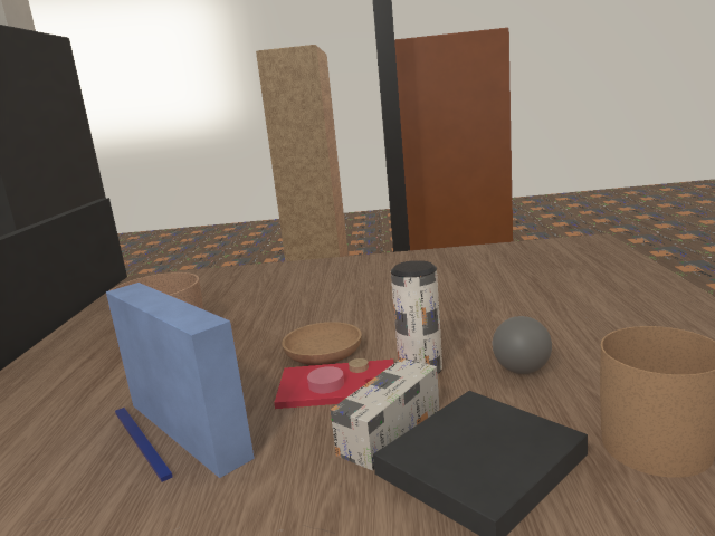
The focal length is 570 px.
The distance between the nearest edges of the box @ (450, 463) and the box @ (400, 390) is 0.2 inches.
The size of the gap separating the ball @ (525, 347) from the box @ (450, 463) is 2.8 inches.
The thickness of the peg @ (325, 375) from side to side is 1.7 inches.
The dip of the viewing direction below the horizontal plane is 17 deg.
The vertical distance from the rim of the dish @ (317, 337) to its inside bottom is 0.6 inches.
